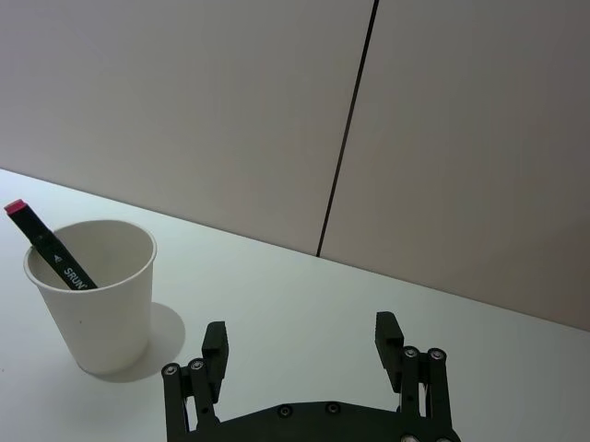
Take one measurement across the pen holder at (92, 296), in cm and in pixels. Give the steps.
Physical span ≈ 13.2 cm
Edge pixels: (71, 225), (145, 352)
Span in the image = √((145 - 71)² + (352 - 225)²) = 147 px
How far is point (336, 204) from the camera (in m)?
0.45
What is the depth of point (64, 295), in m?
0.24
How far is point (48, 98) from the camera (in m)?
0.47
